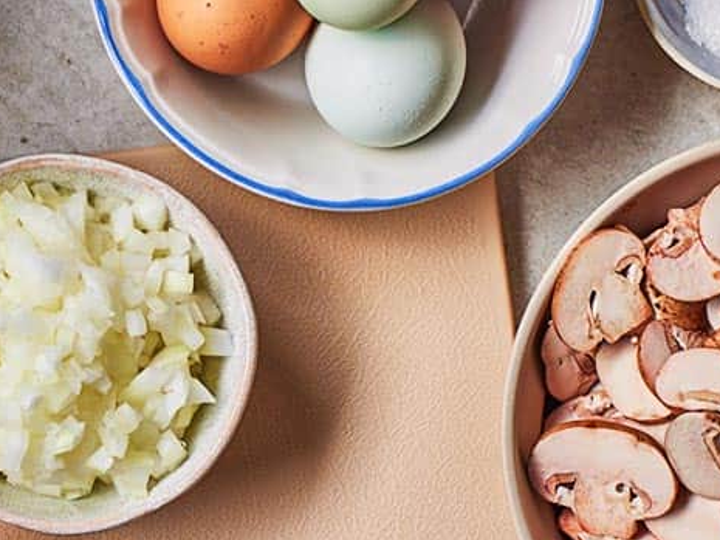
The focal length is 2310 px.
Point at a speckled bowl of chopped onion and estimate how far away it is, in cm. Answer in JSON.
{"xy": [67, 345], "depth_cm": 65.5}
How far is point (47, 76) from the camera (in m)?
0.720
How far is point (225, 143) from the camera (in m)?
0.678
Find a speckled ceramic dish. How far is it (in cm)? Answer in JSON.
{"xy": [212, 375], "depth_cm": 68.7}
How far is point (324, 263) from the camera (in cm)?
71.8
